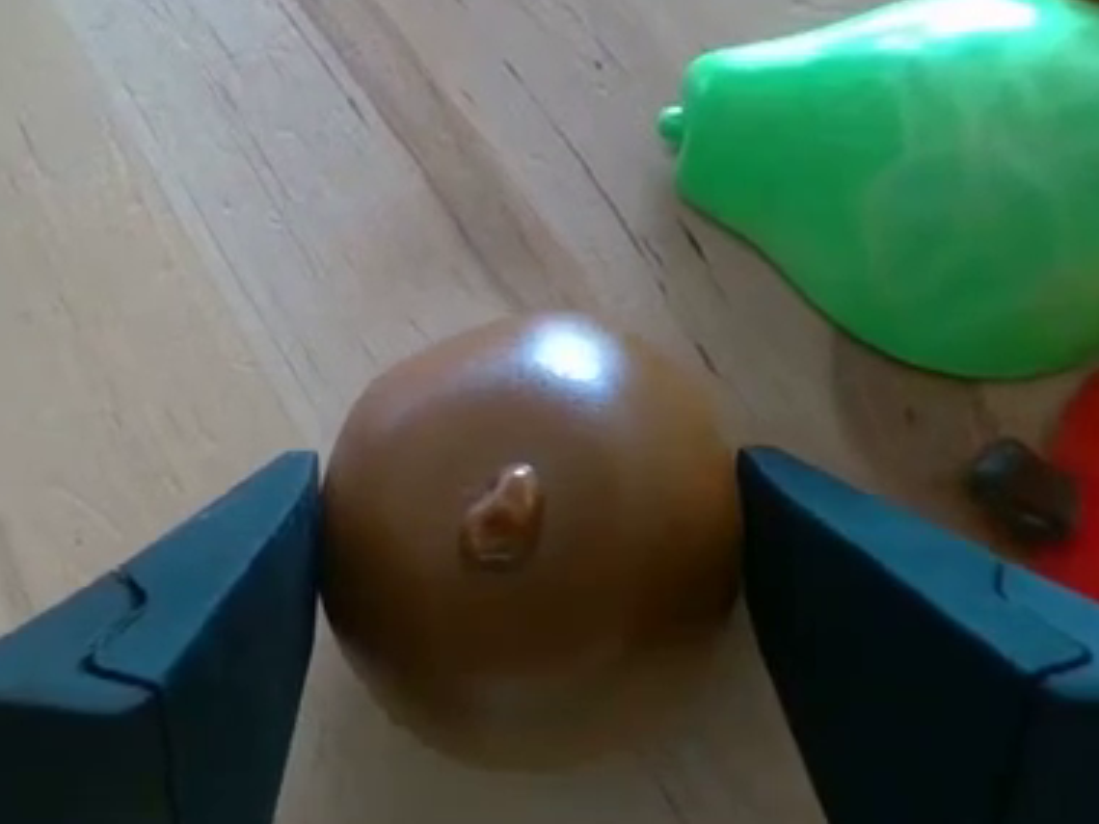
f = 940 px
If you kept only the pixel columns with index above width / 2, would the green pear still be visible? Format: JSON

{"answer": "yes"}

If you crop this photo from the bottom edge upward, is the green pear the last of the two to be cut away, compared with the round brown fruit at <527, 527>? Format: JSON

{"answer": "yes"}

For a person facing the camera, which one is on their right, the green pear or the round brown fruit at <527, 527>? Format: JSON

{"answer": "the round brown fruit"}

